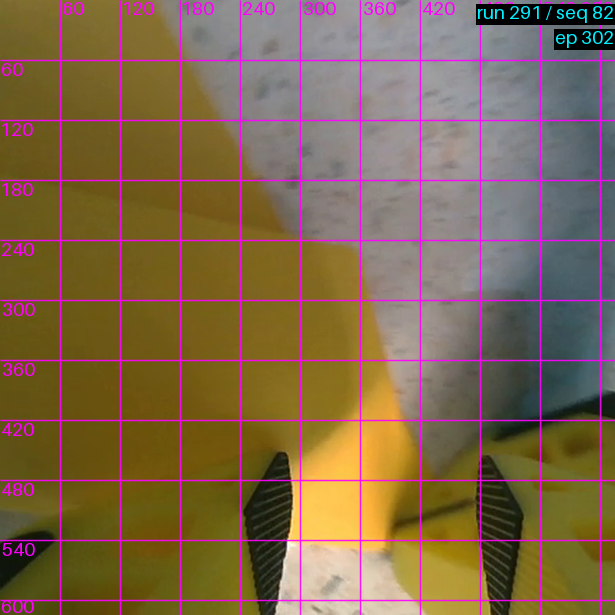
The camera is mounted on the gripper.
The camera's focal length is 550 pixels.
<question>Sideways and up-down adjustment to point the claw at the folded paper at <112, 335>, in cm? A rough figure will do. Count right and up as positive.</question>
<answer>[-4, +3]</answer>
